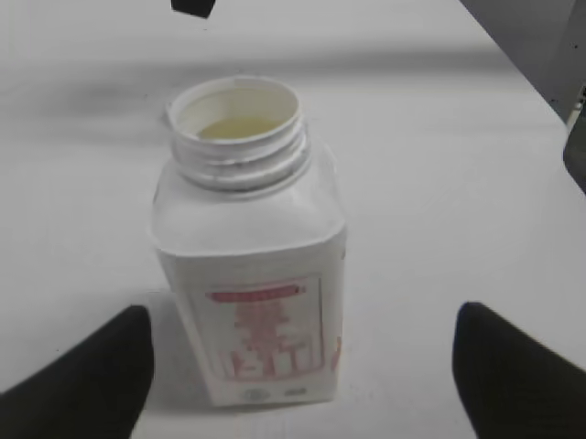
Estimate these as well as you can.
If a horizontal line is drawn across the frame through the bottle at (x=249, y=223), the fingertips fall below it.
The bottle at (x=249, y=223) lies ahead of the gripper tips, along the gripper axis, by 21 mm.
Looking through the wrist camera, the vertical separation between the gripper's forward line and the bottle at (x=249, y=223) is 21 mm up.
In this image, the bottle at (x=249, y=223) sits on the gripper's left.
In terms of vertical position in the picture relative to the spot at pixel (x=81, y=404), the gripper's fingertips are further up.
